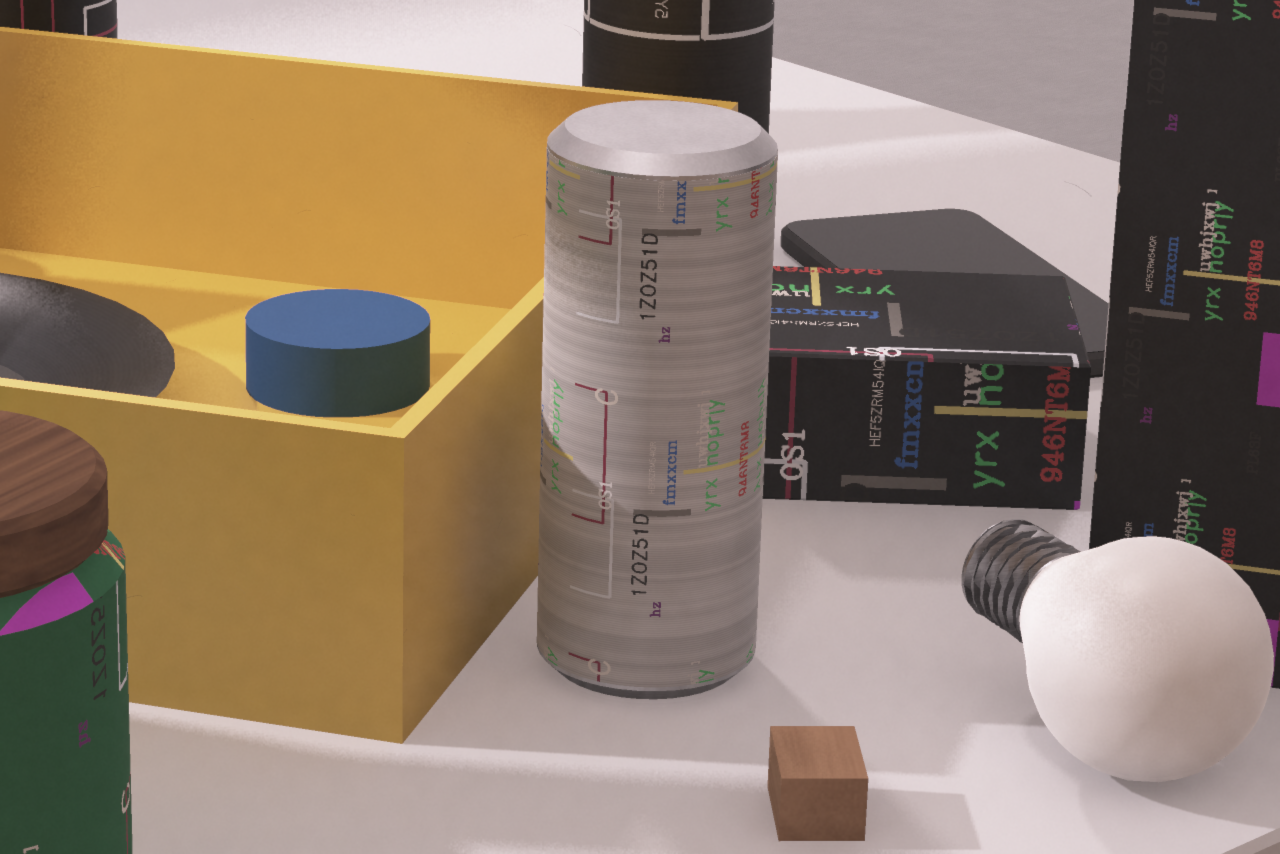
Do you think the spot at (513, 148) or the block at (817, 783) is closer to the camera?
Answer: block at (817, 783)
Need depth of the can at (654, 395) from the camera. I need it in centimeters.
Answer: 79.2
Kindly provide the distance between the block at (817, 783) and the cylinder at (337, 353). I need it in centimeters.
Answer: 27.5
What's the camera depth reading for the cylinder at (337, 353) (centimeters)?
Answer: 97.9
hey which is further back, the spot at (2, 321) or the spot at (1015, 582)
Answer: spot at (2, 321)
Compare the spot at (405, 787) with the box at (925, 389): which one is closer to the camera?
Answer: spot at (405, 787)
